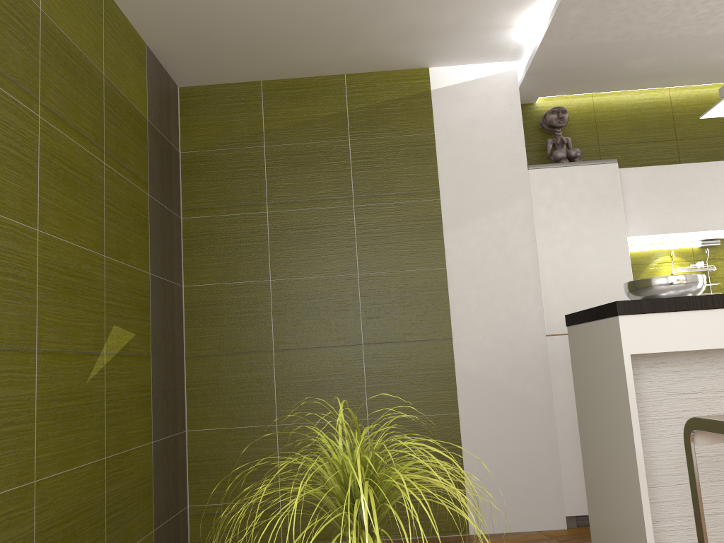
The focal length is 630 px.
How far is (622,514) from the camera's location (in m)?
2.38

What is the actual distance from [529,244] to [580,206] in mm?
385

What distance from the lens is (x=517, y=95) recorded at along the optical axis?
3.83 meters

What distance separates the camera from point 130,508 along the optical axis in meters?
2.77

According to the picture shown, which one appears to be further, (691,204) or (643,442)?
(691,204)

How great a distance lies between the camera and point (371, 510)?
48.4 inches

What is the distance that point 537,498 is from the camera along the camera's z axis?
11.4ft

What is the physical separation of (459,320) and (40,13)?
2518 mm

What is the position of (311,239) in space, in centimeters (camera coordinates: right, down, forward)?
(-30, -19, 374)

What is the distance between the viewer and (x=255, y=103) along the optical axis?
3876mm

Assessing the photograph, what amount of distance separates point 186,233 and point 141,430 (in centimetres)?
128

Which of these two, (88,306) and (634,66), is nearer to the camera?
(88,306)

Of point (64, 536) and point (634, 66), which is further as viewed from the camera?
point (634, 66)

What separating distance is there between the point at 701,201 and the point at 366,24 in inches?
89.8

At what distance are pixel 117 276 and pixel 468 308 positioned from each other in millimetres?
1917

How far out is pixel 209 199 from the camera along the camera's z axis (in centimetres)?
380

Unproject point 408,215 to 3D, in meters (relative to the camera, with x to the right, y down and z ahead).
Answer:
(0.28, -0.33, 3.74)

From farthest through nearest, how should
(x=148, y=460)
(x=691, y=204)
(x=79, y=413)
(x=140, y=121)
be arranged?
(x=691, y=204), (x=140, y=121), (x=148, y=460), (x=79, y=413)

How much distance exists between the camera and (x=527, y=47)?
3.71 metres

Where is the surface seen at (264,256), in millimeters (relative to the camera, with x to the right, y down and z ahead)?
(-583, -91, 3735)

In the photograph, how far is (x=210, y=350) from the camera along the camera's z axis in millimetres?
3663

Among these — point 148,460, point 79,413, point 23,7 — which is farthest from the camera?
point 148,460

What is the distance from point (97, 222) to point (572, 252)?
101 inches
